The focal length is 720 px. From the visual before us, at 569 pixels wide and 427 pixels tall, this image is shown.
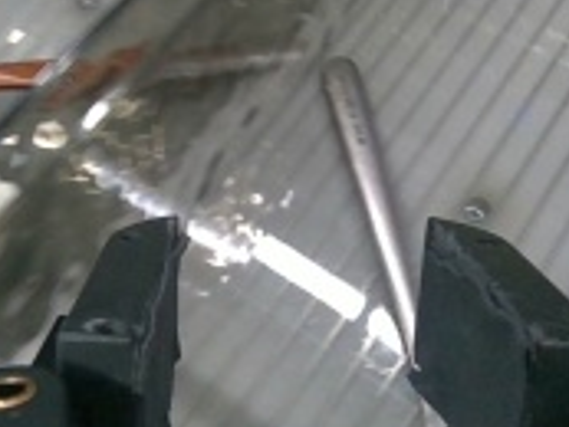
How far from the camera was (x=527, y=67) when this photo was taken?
251mm

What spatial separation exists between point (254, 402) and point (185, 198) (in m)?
0.066

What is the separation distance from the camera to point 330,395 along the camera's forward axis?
0.672ft

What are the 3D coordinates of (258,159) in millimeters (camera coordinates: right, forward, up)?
(-9, 239, 18)

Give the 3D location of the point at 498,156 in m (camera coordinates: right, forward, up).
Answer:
(0.068, 0.236, 0.018)

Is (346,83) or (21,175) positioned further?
(346,83)

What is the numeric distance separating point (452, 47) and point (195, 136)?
0.102 m

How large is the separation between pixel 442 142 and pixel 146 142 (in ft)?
0.331

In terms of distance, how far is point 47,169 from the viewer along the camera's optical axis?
0.161 meters

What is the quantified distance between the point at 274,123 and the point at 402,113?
4.3 cm

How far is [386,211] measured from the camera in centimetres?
22.8

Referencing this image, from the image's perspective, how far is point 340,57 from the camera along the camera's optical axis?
25.7 cm

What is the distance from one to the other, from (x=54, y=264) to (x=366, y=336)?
0.092 metres

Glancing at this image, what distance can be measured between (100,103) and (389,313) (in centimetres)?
10.4

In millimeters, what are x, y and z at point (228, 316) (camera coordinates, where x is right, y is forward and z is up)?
(-17, 216, -31)

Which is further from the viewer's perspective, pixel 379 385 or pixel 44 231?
pixel 379 385

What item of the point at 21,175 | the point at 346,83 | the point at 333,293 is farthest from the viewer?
the point at 346,83

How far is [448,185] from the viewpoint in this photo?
0.762ft

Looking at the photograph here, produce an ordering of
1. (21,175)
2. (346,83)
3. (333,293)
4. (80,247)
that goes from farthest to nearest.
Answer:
(346,83)
(333,293)
(80,247)
(21,175)

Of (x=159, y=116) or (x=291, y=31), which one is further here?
(x=291, y=31)

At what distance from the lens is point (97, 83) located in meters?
0.170

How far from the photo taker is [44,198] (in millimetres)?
163

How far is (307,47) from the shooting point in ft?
0.816
